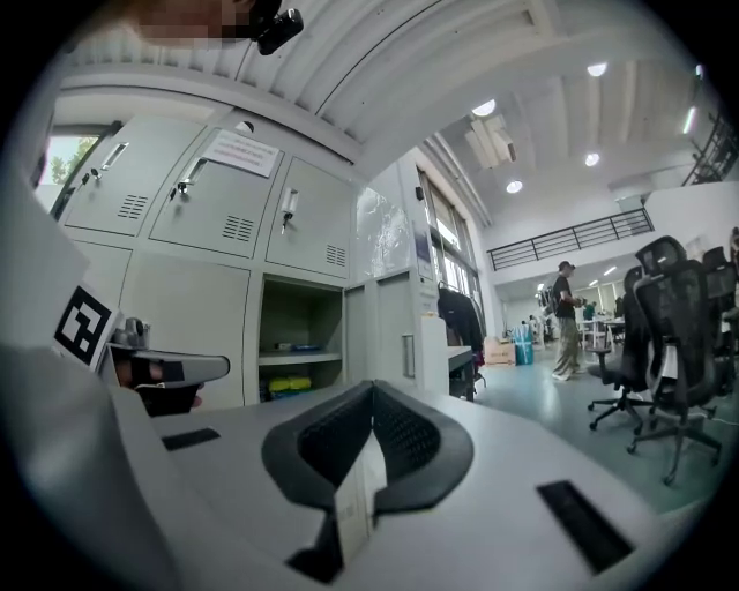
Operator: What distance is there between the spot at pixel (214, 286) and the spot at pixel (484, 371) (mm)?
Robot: about 4046mm
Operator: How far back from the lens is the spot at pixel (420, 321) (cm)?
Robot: about 36.2cm
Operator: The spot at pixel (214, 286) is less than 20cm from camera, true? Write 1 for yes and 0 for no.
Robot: 0
